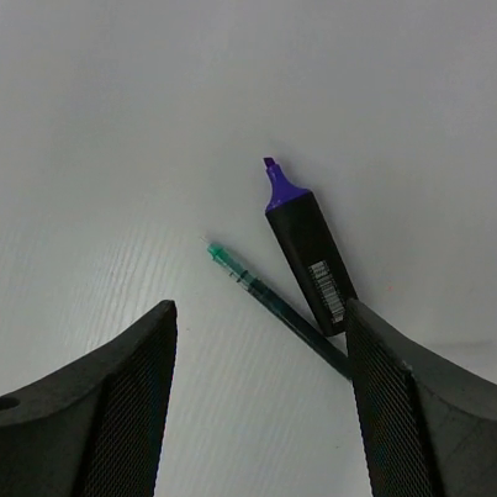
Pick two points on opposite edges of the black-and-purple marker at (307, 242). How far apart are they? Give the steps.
Actual span: about 2.5 cm
Endpoints: (285, 253), (329, 233)
Span in the image = sqrt((329 - 285)^2 + (253 - 233)^2) = 48 px
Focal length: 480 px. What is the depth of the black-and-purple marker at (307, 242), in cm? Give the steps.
Distance from the camera = focal length * actual span / span in the image = 480 * 2.5 / 48 = 25.0 cm
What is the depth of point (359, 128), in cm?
26.0
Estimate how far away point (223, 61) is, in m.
0.267
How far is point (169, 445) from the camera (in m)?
0.267
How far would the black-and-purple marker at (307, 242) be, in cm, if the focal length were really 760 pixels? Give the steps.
Distance from the camera = focal length * actual span / span in the image = 760 * 2.5 / 48 = 39.6 cm
